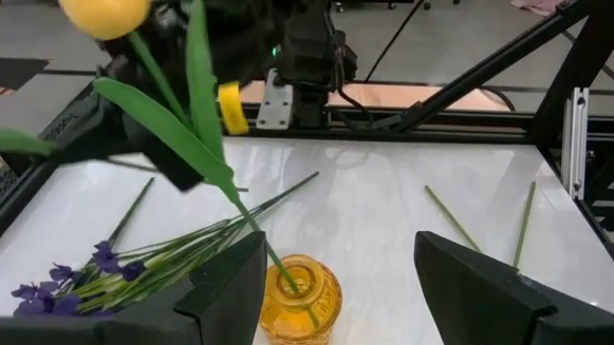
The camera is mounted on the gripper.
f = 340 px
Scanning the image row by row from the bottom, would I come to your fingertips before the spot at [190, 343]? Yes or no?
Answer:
No.
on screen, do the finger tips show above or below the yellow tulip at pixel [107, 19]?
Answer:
In the photo, the finger tips are below the yellow tulip at pixel [107, 19].
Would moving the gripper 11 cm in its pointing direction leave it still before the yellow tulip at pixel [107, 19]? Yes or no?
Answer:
No.
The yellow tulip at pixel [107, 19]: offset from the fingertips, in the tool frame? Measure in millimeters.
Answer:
Move the gripper 94 mm left, 75 mm up and 59 mm forward.
